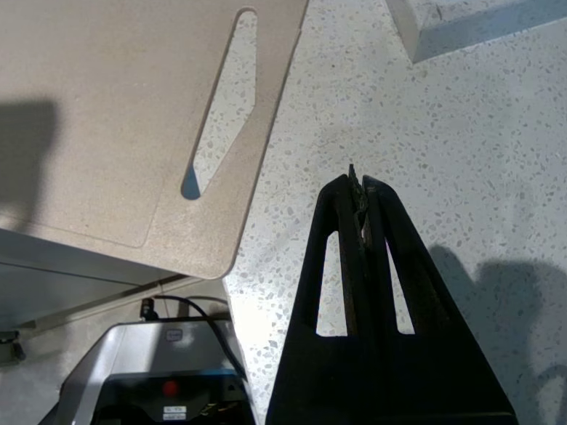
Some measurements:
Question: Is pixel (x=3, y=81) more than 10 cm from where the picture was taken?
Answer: yes

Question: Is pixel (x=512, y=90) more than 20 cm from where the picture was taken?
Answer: yes

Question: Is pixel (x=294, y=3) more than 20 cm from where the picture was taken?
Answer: yes

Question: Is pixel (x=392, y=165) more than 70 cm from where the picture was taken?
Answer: no

